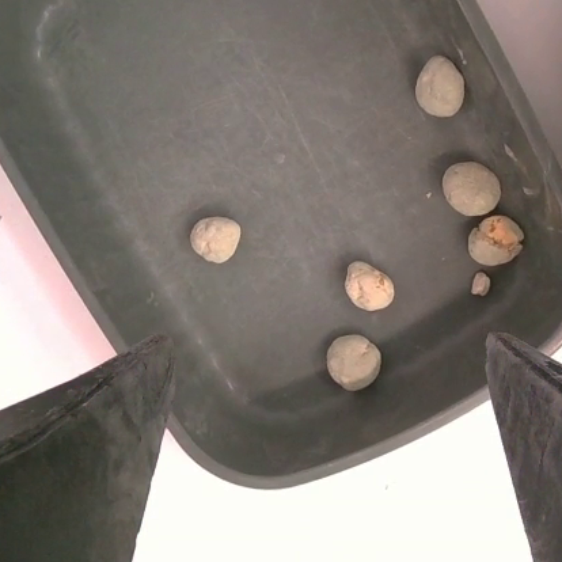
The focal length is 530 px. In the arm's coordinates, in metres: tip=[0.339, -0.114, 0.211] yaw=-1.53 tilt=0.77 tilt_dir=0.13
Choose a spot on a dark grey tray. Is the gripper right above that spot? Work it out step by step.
Dark grey tray: pixel (150, 92)
Where the gripper would land: (358, 278)
Gap right in the image ≈ -0.133 m
Gap up in the image ≈ 0.118 m
Image right, in the arm's axes = (cos(yaw), sin(yaw)) = (cos(-1.53), sin(-1.53)) = (0.041, -0.999)
Image up, in the arm's axes = (-sin(yaw), cos(yaw)) = (0.999, 0.041)
Move = gap right × image right + gap up × image up = -0.133 × (0.041, -0.999) + 0.118 × (0.999, 0.041) = (0.112, 0.138) m
Target = tip + move = (0.339, -0.114) + (0.112, 0.138) = (0.451, 0.024) m
Length of the move = √(0.112² + 0.138²) = 0.178 m
Lined up (within 0.02 m)? 0.178 ≥ 0.02, so no
